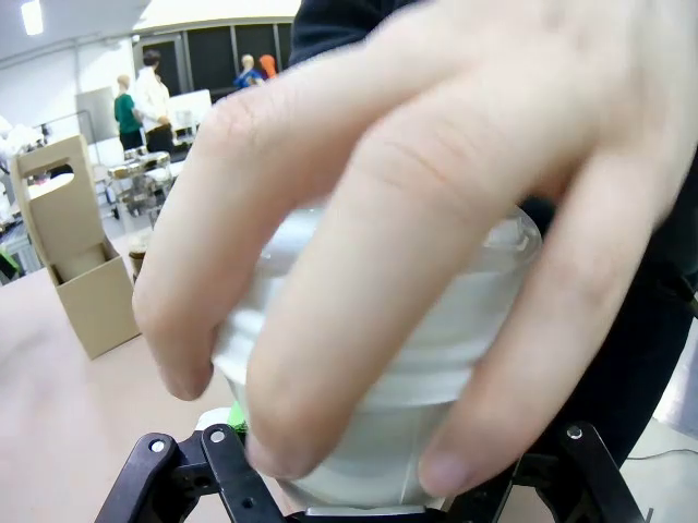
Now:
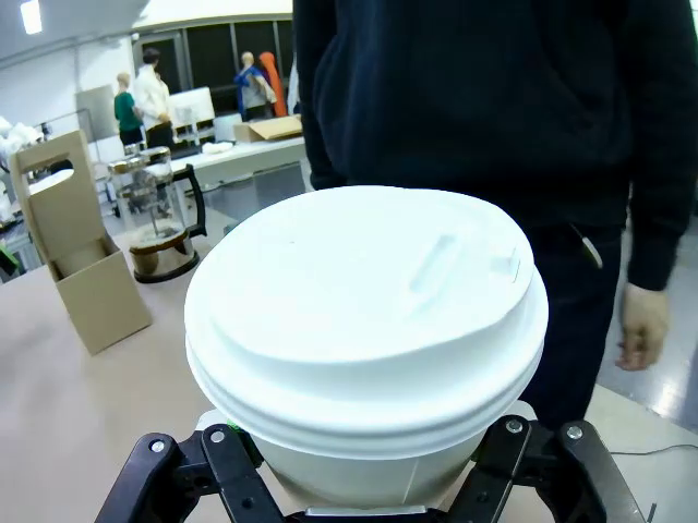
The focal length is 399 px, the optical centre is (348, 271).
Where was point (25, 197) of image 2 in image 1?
[26, 202]
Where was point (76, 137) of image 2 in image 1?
[77, 142]
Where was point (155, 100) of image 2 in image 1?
[155, 103]
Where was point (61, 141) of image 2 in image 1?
[61, 145]
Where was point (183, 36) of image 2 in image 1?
[184, 38]
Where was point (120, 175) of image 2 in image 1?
[120, 180]
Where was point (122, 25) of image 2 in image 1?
[123, 27]
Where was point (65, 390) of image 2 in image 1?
[65, 394]
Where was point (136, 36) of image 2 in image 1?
[137, 38]
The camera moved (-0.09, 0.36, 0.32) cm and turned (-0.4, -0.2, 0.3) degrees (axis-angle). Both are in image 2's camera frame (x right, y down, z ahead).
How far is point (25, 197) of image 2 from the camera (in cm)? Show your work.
In image 1: (26, 202)
Lens distortion: too large to triangulate
Depth ≈ 31.9 cm
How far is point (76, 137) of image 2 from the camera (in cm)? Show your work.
In image 1: (77, 142)
Lens distortion: too large to triangulate
Depth ≈ 35.8 cm
